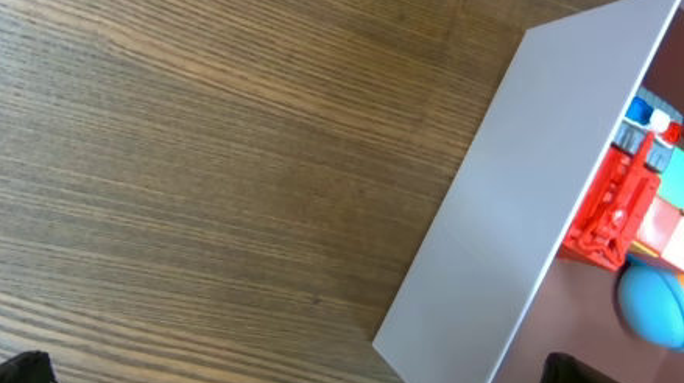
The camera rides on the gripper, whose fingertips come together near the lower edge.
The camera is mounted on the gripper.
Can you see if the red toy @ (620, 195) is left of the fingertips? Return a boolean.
False

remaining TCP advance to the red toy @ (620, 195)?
11.9cm

